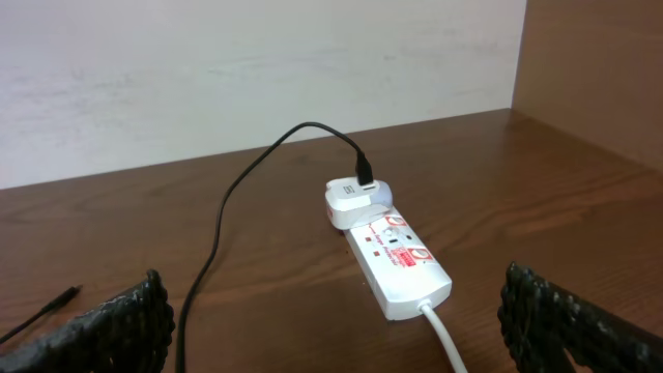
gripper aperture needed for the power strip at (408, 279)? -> Somewhere near 0.06 metres.
